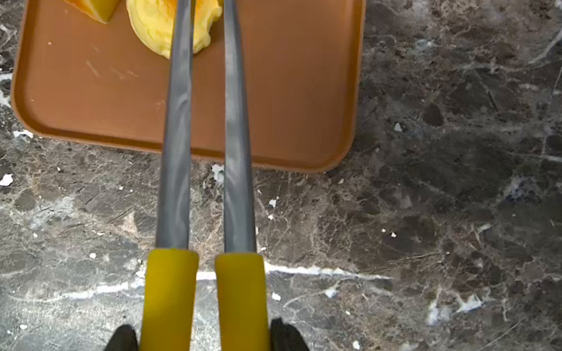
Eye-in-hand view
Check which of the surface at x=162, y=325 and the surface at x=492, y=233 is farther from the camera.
That's the surface at x=492, y=233.

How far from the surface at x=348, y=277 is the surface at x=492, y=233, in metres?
I get 0.116 m.

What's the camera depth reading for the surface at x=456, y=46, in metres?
Maybe 0.318 m.

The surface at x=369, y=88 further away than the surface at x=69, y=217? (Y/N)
Y

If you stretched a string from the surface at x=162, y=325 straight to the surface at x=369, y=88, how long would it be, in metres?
It comes to 0.261 m.

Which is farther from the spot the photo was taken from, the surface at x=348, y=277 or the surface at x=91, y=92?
The farther one is the surface at x=348, y=277.

